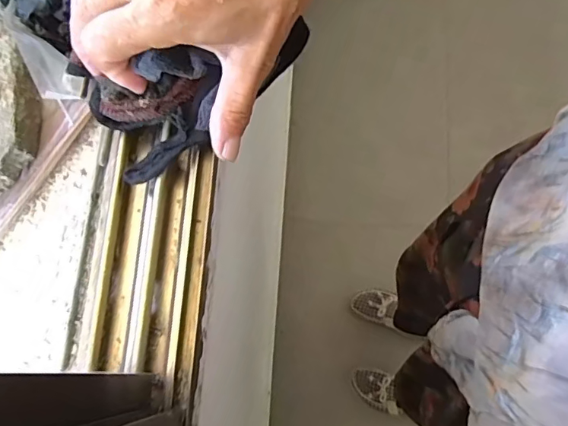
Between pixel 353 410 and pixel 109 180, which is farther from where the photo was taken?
pixel 353 410

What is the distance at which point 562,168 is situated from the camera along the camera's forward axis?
14.68 inches

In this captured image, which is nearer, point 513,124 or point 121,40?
point 121,40

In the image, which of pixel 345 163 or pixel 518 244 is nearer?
pixel 518 244

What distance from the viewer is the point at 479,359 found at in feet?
1.151

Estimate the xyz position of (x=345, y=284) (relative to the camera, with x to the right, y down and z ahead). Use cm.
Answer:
(16.5, 19.6, 131.8)

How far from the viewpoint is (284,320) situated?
1275mm

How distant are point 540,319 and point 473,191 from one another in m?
0.288

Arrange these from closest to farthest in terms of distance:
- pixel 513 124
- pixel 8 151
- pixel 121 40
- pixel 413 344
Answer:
pixel 121 40, pixel 8 151, pixel 413 344, pixel 513 124

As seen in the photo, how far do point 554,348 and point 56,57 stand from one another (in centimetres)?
36.9

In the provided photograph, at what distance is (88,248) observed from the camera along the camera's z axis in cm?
31.7

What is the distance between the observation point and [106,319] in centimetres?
29.2

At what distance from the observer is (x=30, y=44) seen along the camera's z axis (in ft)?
1.100

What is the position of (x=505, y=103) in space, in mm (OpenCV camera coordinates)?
(639, -312, 1476)

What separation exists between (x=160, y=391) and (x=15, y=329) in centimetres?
10.7

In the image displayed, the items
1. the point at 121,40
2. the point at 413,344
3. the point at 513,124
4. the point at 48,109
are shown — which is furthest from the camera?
the point at 513,124

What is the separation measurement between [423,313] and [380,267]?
332 millimetres

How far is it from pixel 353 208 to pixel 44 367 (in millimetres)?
1239

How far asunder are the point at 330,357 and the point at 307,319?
0.116 metres

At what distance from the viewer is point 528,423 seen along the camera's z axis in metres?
0.282

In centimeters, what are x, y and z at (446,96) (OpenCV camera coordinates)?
(48.5, -34.1, 152.3)

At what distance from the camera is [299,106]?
4.959ft

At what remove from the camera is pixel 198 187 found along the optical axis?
302mm
